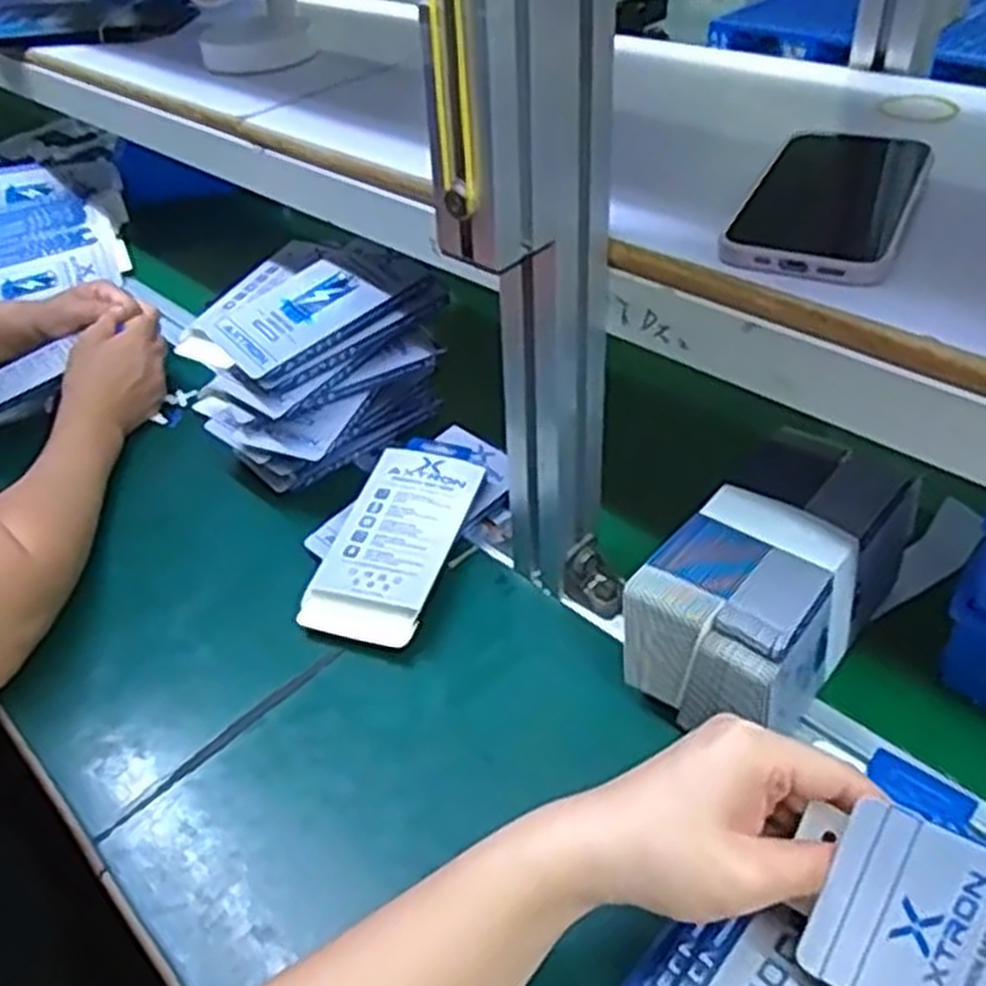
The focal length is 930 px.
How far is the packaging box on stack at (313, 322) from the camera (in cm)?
67.1
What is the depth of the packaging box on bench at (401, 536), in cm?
62.6
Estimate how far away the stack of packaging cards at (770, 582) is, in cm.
51.5
